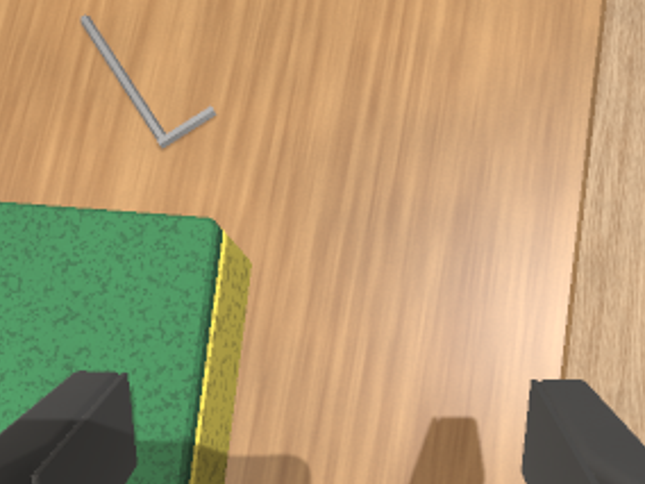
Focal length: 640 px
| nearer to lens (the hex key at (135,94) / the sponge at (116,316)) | sponge |
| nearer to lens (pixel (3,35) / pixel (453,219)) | pixel (453,219) |
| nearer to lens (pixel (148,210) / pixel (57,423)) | pixel (57,423) |
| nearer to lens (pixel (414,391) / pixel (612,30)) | pixel (414,391) |
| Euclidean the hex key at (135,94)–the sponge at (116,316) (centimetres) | 8 |
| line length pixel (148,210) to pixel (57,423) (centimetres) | 9 |
